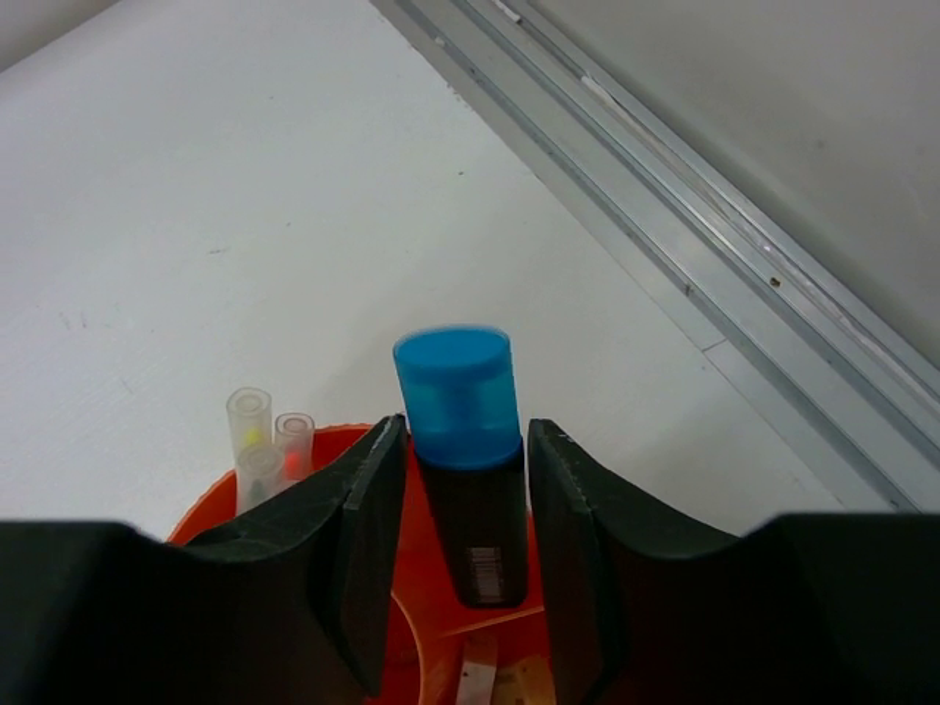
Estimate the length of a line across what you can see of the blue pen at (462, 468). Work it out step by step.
True size ≈ 2.5 cm
Edge pixels: (422, 474), (523, 461)
Size in pixels = √((523 - 422)² + (474 - 461)²) = 102 px
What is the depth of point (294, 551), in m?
0.063
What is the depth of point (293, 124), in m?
0.369
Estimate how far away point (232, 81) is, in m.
0.387
